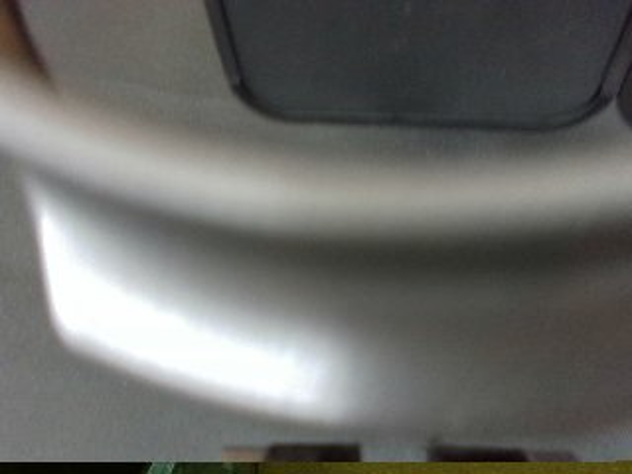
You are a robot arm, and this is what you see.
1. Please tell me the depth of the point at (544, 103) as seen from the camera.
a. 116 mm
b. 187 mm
b.
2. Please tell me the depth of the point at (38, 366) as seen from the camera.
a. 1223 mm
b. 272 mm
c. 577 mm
b.
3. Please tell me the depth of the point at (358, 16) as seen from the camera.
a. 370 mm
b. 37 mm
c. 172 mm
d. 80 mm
c.
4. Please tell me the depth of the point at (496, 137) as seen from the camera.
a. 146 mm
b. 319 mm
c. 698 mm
b.
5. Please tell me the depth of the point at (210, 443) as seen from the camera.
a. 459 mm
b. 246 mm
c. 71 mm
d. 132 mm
b.
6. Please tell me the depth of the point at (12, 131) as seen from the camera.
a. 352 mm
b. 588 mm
a.
